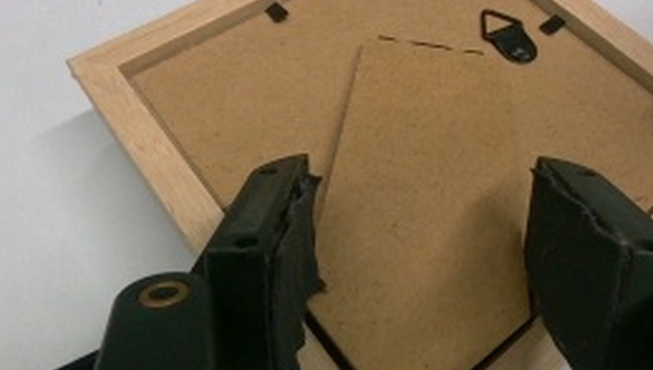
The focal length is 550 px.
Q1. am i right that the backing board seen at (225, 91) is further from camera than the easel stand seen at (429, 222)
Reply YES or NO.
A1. YES.

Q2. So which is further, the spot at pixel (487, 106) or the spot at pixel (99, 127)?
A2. spot at pixel (99, 127)

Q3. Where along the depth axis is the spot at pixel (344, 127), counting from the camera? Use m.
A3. 0.118

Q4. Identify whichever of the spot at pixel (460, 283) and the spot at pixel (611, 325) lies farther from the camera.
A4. spot at pixel (460, 283)

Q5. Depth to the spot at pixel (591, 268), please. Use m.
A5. 0.070

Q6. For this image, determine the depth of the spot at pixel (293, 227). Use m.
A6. 0.079

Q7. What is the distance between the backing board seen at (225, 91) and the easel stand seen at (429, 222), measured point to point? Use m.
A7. 0.058

